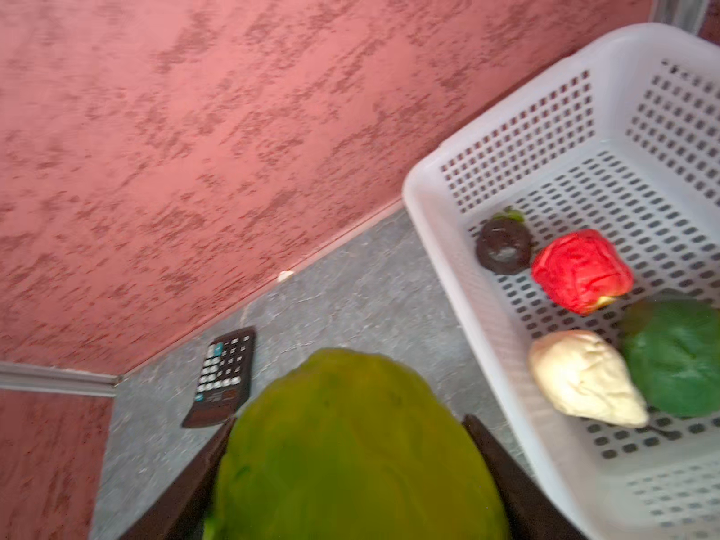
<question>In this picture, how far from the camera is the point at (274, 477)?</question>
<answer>Roughly 2.5 in.</answer>
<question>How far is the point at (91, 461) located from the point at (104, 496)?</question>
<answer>Roughly 4.8 in.</answer>
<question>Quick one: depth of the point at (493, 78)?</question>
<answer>Roughly 14.9 in.</answer>
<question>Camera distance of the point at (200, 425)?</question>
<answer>Roughly 18.7 in.</answer>
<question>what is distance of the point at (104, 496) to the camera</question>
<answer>Roughly 23.1 in.</answer>
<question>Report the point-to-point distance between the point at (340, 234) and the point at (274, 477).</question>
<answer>Roughly 18.5 in.</answer>
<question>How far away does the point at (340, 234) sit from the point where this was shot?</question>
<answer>Roughly 20.6 in.</answer>
